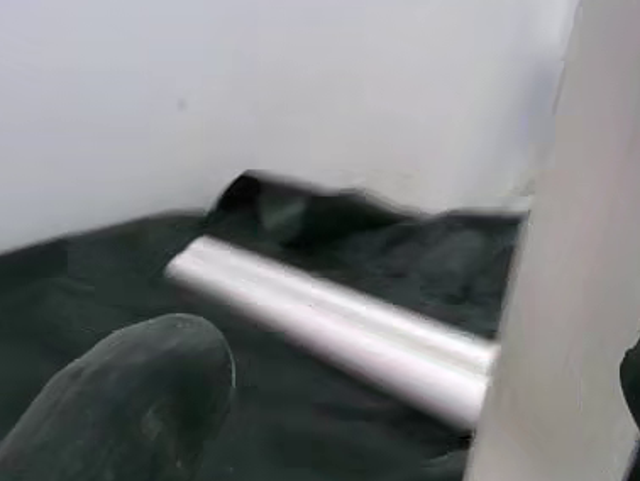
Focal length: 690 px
Operator: Which is closer: the point at x=165, y=385, the point at x=232, y=199? Reply in plain English.
Robot: The point at x=165, y=385 is nearer the lens.
Operator: Depth of the point at x=60, y=378 from the viewer? Round it. Reply in plain English.
Robot: 8 cm.
Operator: Could you estimate how far the point at x=58, y=441 is from the camera? Round it. Reply in plain English.
Robot: Close to 6 cm.
Operator: Camera-to-point at x=48, y=459 range? Round it. Reply in plain English.
Robot: 6 cm.
Operator: Distance of the point at x=165, y=385 relative to the point at x=60, y=378? Round it. Reply in plain English.
Robot: My estimate is 1 cm.
Operator: what's the real distance the point at x=568, y=480 to the point at x=517, y=292
Round it. Reply in plain English.
Robot: 4 cm
Operator: Give the 3D distance separating the point at x=232, y=199 and the point at x=48, y=459. Round it. Reply in plain English.
Robot: About 76 cm, straight-line.
